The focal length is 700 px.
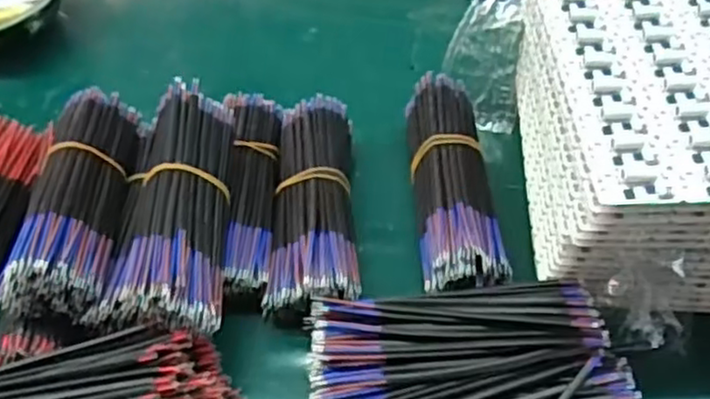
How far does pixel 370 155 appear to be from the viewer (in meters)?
0.485

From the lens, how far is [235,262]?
0.393 m

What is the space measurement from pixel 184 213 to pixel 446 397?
6.47 inches

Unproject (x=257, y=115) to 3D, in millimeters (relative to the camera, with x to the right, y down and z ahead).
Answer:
(-65, -55, 465)

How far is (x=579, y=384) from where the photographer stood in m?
0.339

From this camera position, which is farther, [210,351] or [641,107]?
[210,351]

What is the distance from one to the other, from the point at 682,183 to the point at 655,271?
7.5cm

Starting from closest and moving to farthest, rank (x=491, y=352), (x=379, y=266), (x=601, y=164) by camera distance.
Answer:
(x=601, y=164) → (x=491, y=352) → (x=379, y=266)

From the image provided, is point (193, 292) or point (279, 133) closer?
point (193, 292)

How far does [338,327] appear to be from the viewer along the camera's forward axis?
1.194ft

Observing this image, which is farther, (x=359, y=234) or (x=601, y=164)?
(x=359, y=234)

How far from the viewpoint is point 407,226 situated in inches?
17.33

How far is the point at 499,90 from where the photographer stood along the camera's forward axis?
48.6cm

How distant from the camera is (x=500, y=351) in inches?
13.59

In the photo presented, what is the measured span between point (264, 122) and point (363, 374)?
194mm

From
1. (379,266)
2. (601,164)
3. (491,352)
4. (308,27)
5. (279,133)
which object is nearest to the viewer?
(601,164)

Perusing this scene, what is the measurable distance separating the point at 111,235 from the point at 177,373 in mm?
97

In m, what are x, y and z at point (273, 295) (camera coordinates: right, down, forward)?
(-0.045, 0.053, 0.387)

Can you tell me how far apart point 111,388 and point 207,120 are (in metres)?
0.161

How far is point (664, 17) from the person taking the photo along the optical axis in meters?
0.376

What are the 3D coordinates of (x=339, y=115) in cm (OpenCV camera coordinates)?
(-1.0, -5.5, 46.5)

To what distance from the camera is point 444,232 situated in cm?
39.1

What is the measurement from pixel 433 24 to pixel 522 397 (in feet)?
1.093
